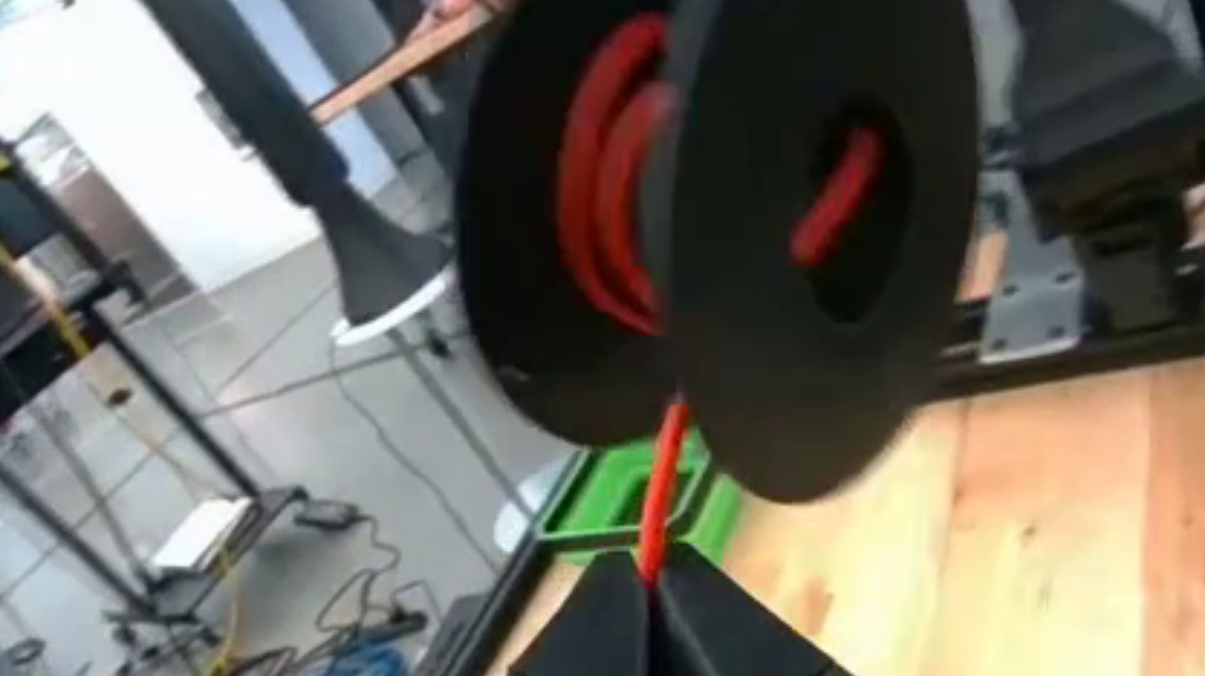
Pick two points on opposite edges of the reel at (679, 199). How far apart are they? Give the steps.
Real size ~ 6.5 cm
Edge pixels: (458, 199), (972, 199)
Size in the image = 972 - 458 = 514 px
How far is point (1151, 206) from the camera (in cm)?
44.8
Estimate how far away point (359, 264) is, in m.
1.909
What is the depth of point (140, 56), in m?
4.348
